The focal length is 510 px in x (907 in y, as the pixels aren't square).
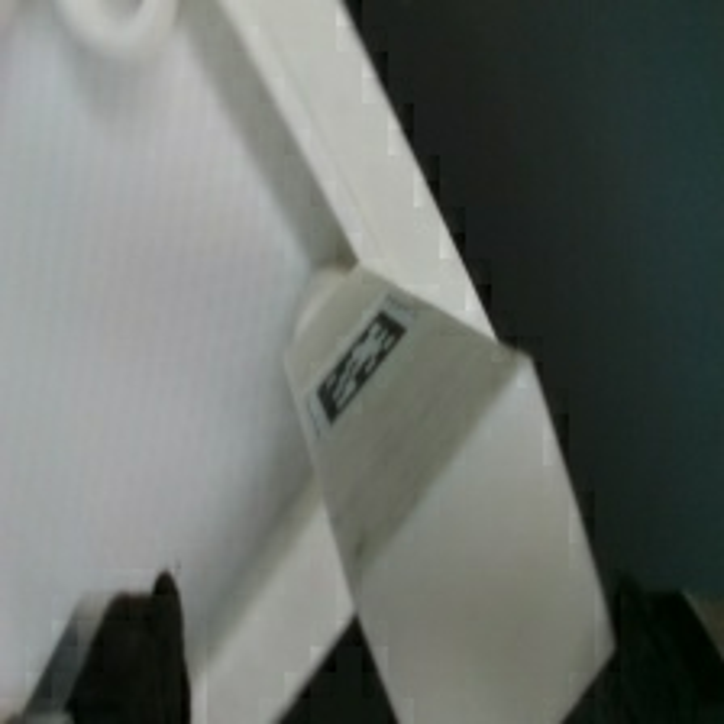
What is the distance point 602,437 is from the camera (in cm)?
22.8

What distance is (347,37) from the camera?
0.16m

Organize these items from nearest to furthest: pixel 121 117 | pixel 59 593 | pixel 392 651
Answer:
pixel 392 651
pixel 121 117
pixel 59 593

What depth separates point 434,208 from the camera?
0.571 ft

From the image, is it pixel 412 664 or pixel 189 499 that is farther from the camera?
pixel 189 499

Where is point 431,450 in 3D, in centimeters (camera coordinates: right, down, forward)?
(1.1, 0.9, 8.4)

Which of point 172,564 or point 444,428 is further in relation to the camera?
point 172,564

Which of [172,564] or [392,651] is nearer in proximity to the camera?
[392,651]

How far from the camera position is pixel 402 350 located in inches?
4.51

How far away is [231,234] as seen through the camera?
0.19 metres

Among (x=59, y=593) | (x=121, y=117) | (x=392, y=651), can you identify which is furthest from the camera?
(x=59, y=593)

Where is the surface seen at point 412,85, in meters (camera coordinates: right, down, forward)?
(0.017, -0.058, 0.194)

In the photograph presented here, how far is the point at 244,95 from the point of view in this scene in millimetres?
185

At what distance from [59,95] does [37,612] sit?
0.11 metres

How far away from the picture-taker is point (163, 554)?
20.6 centimetres

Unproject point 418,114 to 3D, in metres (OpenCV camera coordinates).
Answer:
(0.020, -0.052, 0.196)

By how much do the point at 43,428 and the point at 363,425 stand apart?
0.489 ft

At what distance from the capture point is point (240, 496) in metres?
0.21

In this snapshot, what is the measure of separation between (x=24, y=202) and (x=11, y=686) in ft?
0.37

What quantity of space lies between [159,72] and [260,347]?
0.214ft

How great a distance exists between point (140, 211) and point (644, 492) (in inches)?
8.85

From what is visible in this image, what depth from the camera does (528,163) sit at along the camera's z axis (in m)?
0.20

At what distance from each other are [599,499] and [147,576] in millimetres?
196
